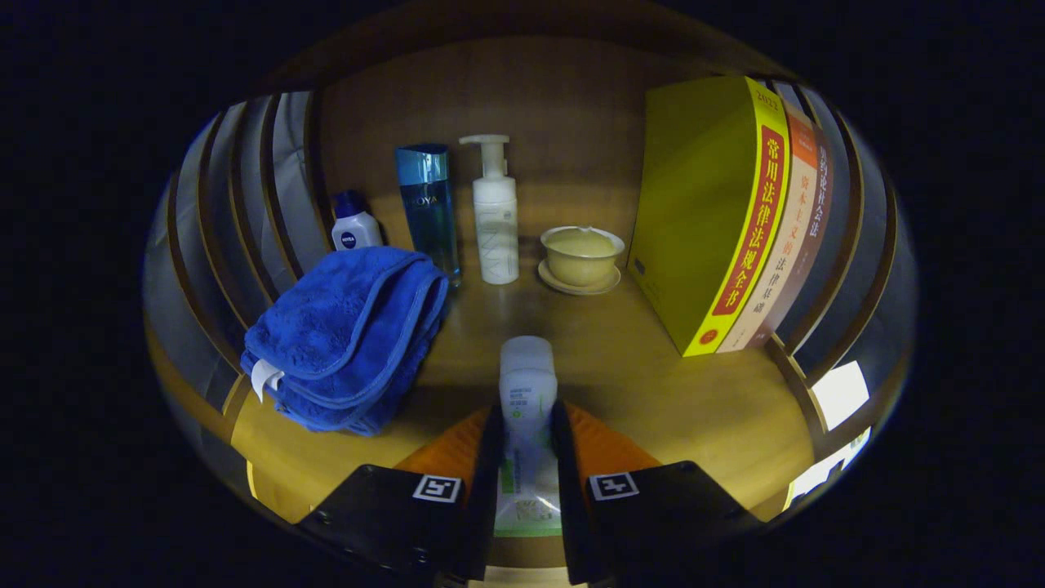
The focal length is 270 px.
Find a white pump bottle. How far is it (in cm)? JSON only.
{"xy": [495, 186], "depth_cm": 23.2}
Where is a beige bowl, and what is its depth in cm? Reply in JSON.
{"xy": [585, 247], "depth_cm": 25.2}
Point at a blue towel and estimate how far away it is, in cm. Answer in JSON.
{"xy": [346, 329], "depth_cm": 14.3}
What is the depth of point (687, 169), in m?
0.163
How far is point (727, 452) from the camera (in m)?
0.120
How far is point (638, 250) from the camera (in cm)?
28.7
